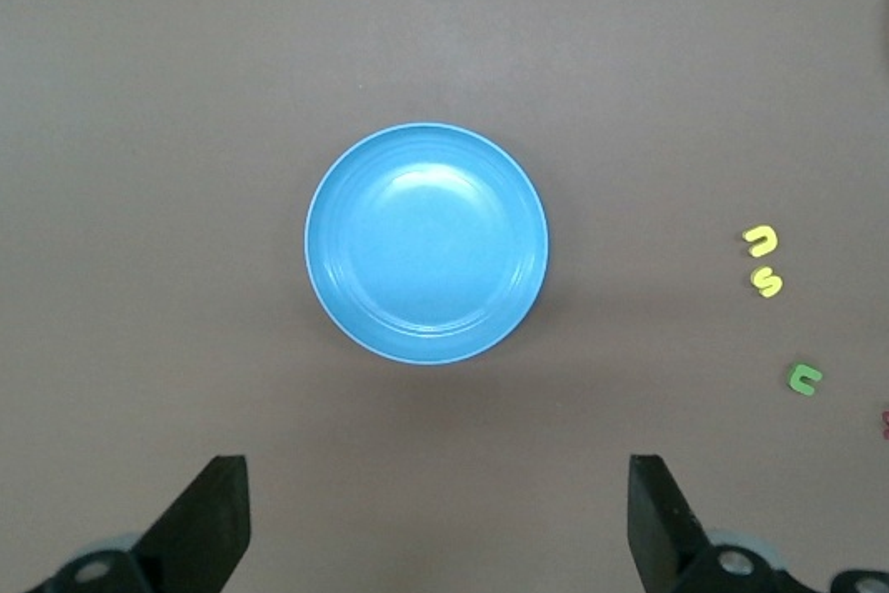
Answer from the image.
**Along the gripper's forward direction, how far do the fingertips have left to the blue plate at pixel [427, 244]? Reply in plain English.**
The forward distance from the fingertips along the approach axis to the blue plate at pixel [427, 244] is 38.1 cm.

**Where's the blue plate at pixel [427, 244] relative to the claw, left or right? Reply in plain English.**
Relative to the gripper, the blue plate at pixel [427, 244] is on the left.

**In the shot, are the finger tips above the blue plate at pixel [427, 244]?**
No.

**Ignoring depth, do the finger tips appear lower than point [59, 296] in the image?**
Yes.

